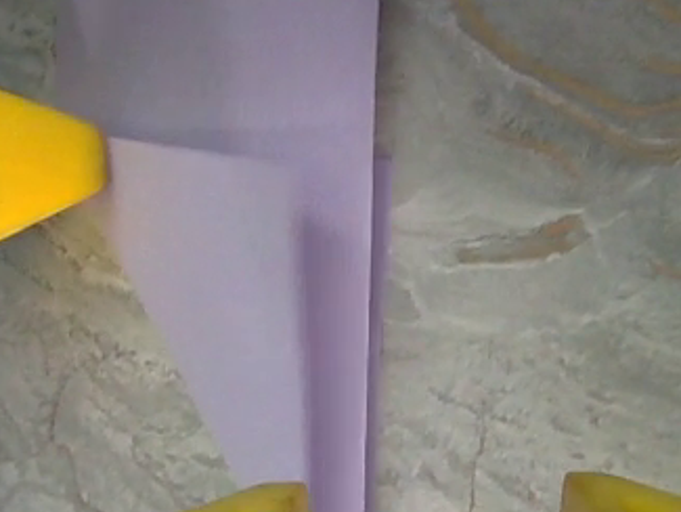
Roughly how far is the spot at pixel (487, 250) from the spot at pixel (418, 294) in the actual scene, in centimetres? Number only.
1.6
How far off is the spot at pixel (63, 221) from whoever took this picture, in centimetres? Number only.
20.7
Tell me the distance from the viewpoint to the spot at pixel (476, 448). (Unit: centimetres) Number only.
14.4
Where along the depth axis is the spot at pixel (256, 11), counting from the camera, in centimetres? Number only.
17.0
Estimate depth: the spot at pixel (418, 294). (Unit: centimetres) Number only.
15.0
Am I right that the spot at pixel (495, 504) is closer to the camera than the spot at pixel (267, 91), or not? (yes/no)
Yes.
I need to know if the spot at pixel (487, 250) is closer than 9 cm to the camera. (yes/no)
No.
